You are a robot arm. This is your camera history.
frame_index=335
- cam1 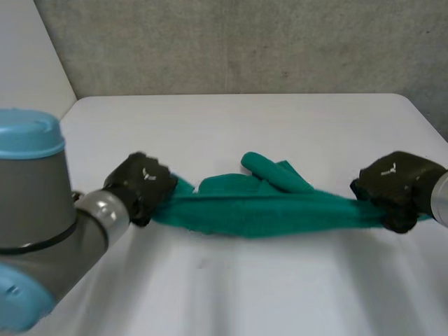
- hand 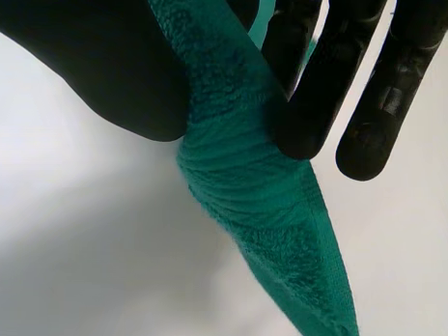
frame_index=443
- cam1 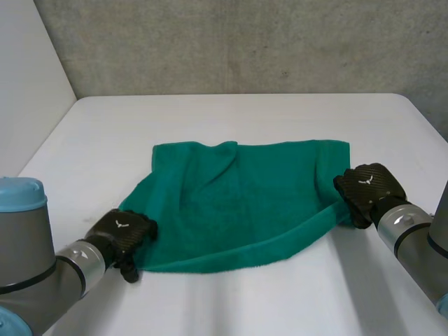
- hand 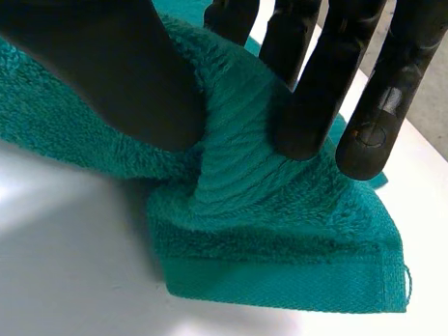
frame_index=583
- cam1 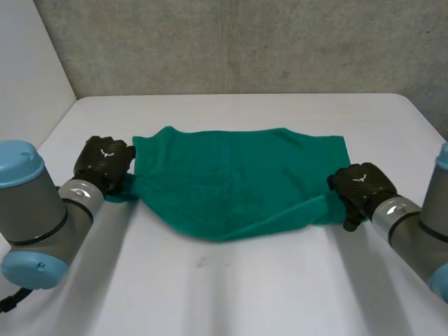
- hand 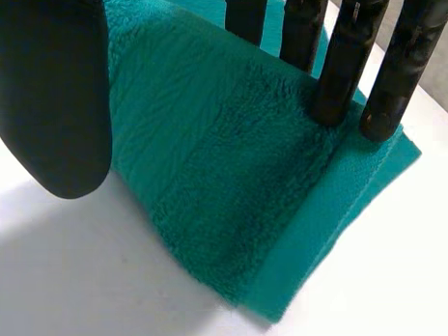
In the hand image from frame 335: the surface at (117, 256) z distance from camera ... 25 cm.
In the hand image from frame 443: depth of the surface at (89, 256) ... 16 cm.
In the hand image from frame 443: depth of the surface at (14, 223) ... 16 cm.
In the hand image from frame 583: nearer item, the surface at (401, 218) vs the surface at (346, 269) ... The surface at (346, 269).
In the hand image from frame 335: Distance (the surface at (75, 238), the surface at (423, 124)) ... 43 cm.
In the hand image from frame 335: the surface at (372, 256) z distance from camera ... 35 cm.
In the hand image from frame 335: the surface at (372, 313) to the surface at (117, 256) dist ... 22 cm.
